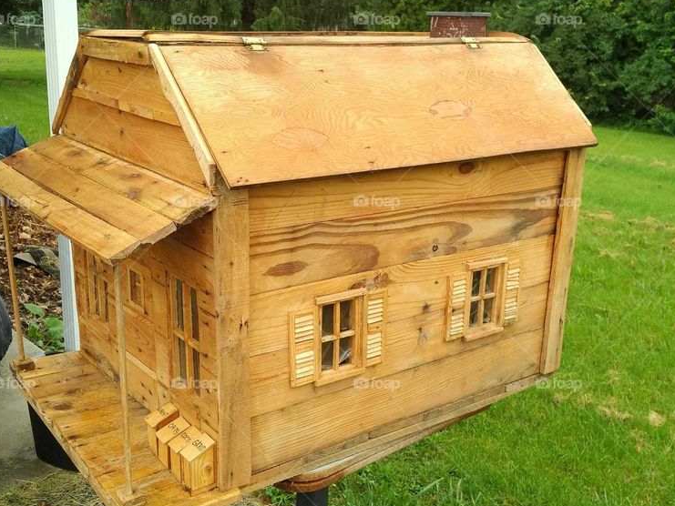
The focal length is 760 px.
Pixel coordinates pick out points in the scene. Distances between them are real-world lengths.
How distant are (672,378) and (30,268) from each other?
236 inches

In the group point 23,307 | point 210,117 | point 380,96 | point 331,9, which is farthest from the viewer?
point 331,9

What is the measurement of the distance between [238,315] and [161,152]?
55cm

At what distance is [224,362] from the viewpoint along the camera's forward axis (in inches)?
83.1

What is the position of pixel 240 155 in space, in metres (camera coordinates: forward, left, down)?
(1.97, 0.25, -0.25)

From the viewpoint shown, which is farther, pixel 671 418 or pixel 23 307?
pixel 23 307

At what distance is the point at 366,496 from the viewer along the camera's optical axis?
172 inches

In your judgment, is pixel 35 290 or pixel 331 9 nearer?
pixel 35 290

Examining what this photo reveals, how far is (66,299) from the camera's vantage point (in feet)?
15.6

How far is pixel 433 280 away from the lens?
2.61m

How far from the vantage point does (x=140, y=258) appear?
258 centimetres

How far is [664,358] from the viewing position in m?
6.26

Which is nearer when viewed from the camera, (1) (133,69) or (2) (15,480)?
(1) (133,69)

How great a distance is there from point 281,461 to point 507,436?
3.09 meters

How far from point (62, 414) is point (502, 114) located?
6.12 feet

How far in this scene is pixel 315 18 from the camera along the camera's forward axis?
24.2 m

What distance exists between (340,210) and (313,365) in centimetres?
49

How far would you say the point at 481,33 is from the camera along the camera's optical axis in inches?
120

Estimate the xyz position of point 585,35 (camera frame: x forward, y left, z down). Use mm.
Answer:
(19811, -6518, -5738)

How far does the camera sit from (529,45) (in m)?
2.91

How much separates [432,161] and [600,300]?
568cm

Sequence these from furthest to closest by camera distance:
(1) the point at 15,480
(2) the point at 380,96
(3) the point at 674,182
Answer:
(3) the point at 674,182
(1) the point at 15,480
(2) the point at 380,96

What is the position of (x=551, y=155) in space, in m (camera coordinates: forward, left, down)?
(2.82, -0.80, -0.37)
